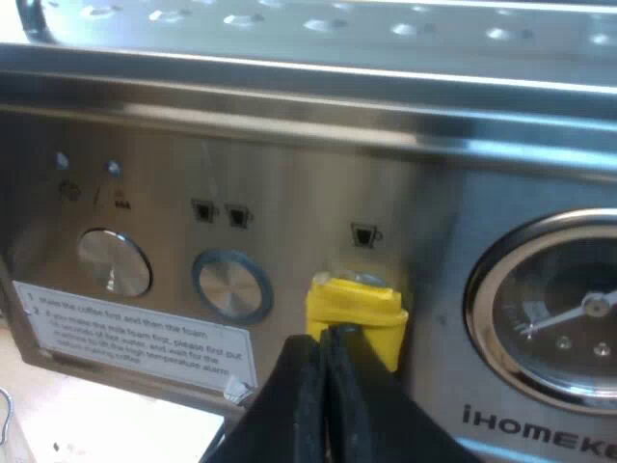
Where along the depth axis is the pressure gauge @ x=549, y=318, counting from the camera in inches?
Answer:
4.7 inches.
Quick one: depth of the yellow button @ x=355, y=304 in inches?
Answer:
4.8 inches.
How far does the white label @ x=135, y=338 lie from the point of view of this shot in inches?
Answer:
6.5 inches.
what is the distance from camera to the spot at x=260, y=250 minus the distance to the spot at x=511, y=222
In inches, please.
Answer:
0.8 inches.
Give an estimate of the distance between the yellow button @ x=355, y=304 and the pressure gauge @ x=549, y=318. In inches, please.
Answer:
1.6 inches.
Let me know the depth of the spot at x=469, y=395. In inches, please.
Answer:
5.3 inches.
how far away is the spot at x=203, y=38 from the camera in this shot
In inches, please.
Answer:
4.8 inches.
So how far away from us is the spot at x=198, y=394 in this picture in inches?
Answer:
6.7 inches.
